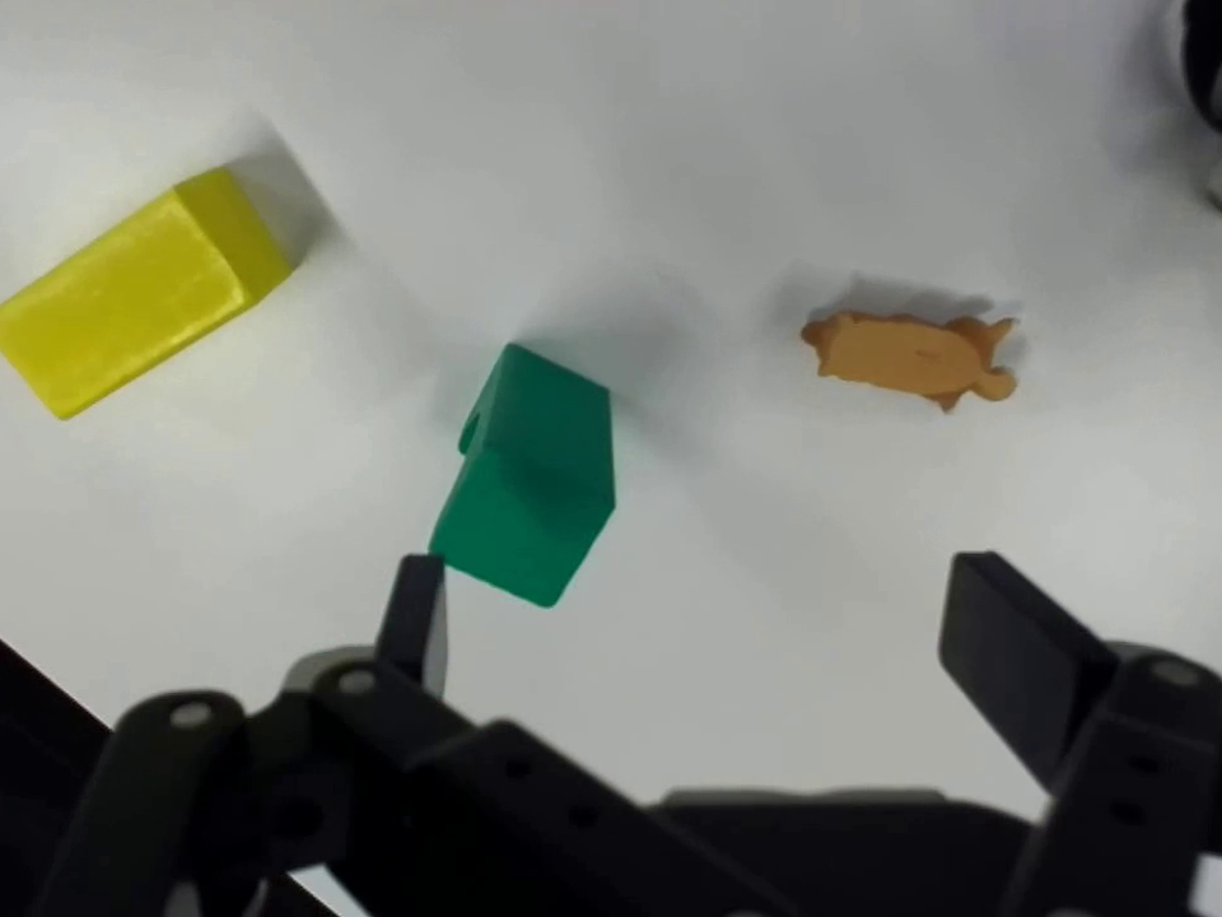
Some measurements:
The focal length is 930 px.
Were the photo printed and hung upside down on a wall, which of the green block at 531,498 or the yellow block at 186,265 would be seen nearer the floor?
the yellow block
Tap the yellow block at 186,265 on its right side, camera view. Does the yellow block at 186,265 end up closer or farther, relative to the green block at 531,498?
farther
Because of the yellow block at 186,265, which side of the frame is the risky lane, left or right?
left
